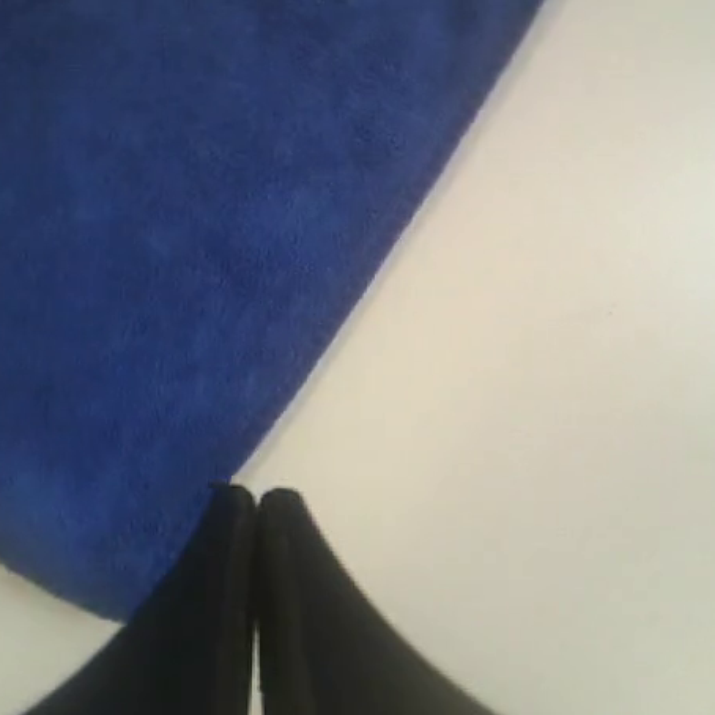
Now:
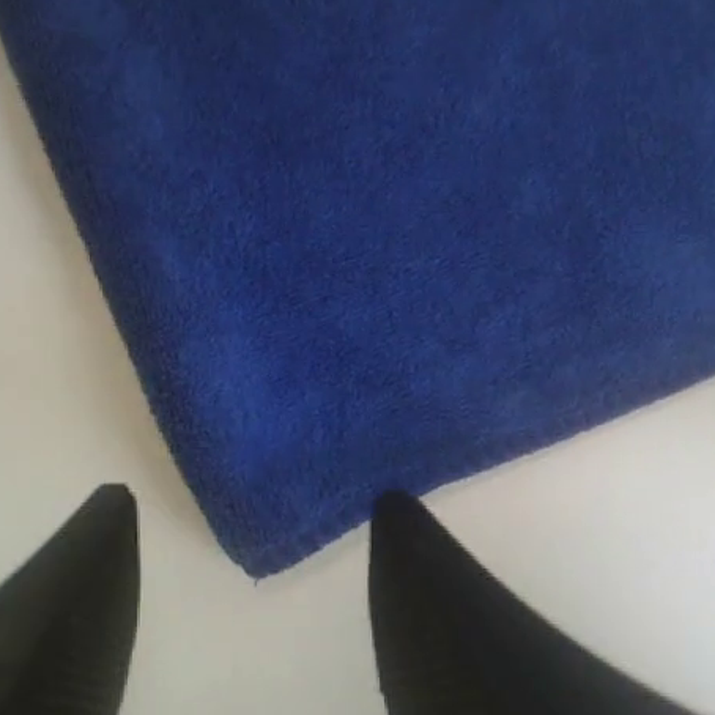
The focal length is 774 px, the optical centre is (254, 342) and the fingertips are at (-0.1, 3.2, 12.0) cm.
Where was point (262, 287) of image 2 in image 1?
[20, 433]
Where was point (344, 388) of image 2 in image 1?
[127, 456]
